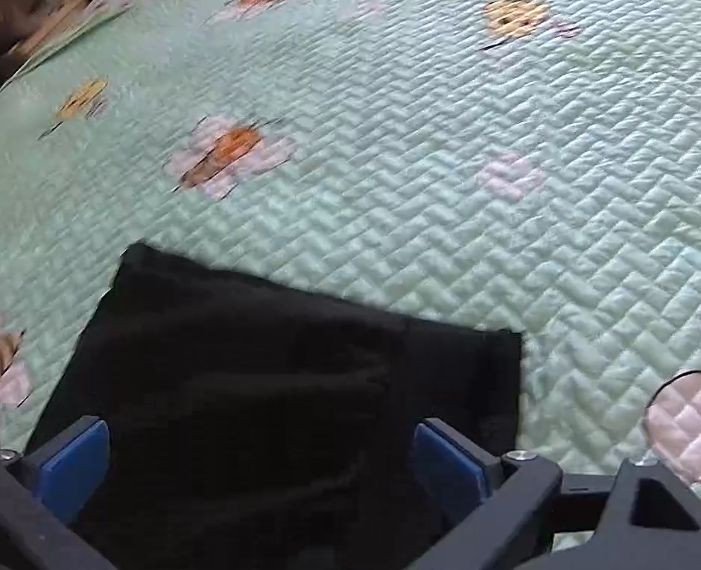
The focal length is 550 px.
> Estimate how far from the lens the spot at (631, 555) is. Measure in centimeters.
6.0 cm
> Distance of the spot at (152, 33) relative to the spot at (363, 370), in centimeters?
76.2 cm
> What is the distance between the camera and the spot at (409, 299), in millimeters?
346 mm
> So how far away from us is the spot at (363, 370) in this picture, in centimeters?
27.2 cm
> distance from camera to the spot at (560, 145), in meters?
0.400 m
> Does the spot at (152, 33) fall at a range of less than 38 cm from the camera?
No
